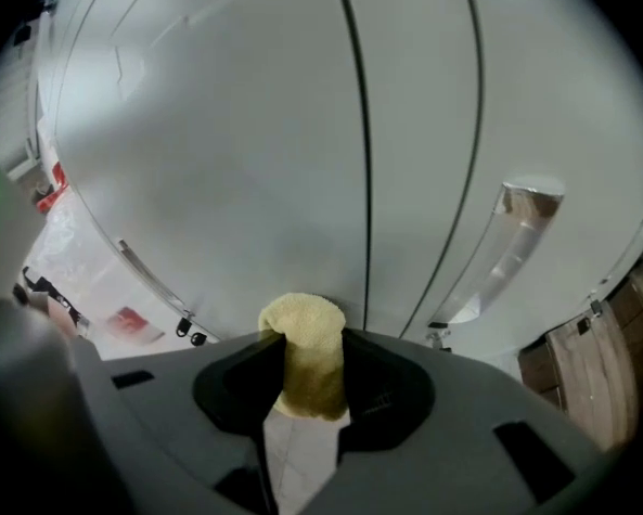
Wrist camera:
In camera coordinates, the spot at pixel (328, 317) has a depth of 0.093 m.
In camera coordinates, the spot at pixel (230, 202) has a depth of 0.059 m.
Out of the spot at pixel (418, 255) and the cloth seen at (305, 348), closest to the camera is the spot at pixel (418, 255).
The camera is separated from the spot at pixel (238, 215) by 0.063 m.
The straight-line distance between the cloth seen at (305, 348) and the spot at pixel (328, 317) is 0.022 m.
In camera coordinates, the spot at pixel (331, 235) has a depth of 0.064 m.
